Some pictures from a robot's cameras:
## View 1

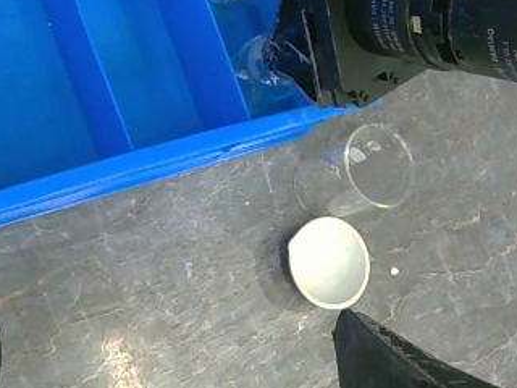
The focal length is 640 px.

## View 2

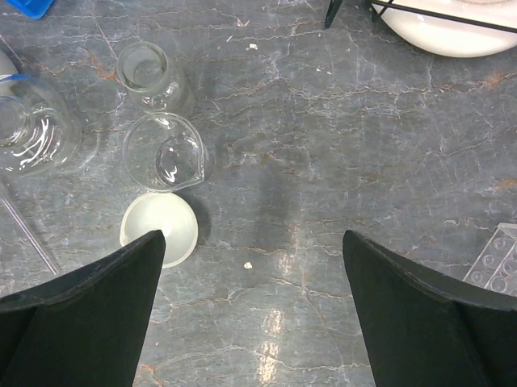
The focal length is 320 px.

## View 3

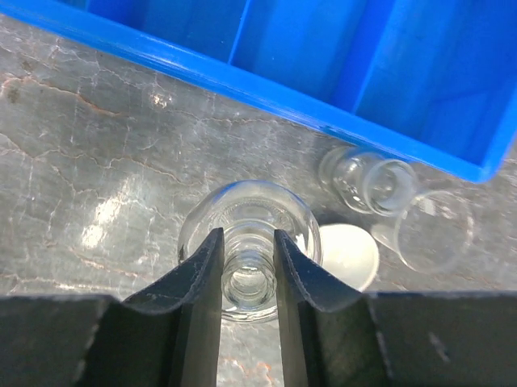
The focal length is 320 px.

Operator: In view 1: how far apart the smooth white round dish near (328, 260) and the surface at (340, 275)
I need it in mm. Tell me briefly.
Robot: Roughly 13 mm.
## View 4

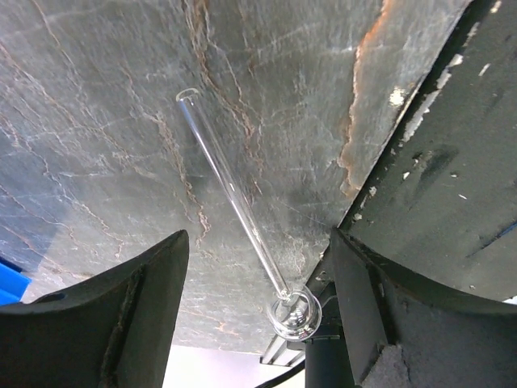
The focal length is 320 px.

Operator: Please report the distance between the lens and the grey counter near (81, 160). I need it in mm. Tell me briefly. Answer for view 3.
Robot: Roughly 244 mm.
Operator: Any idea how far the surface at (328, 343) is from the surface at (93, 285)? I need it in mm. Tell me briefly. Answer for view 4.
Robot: Estimated: 213 mm.
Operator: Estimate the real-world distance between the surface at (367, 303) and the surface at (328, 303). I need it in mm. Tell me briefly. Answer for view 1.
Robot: I get 54 mm.
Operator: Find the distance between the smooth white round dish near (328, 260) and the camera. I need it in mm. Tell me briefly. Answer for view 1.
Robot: 464 mm or so.
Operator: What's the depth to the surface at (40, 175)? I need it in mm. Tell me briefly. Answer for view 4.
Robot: Approximately 135 mm.
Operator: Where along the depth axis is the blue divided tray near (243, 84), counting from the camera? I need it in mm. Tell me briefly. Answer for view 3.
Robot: It's 164 mm away.
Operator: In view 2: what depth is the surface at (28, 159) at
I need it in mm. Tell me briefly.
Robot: Depth: 236 mm.
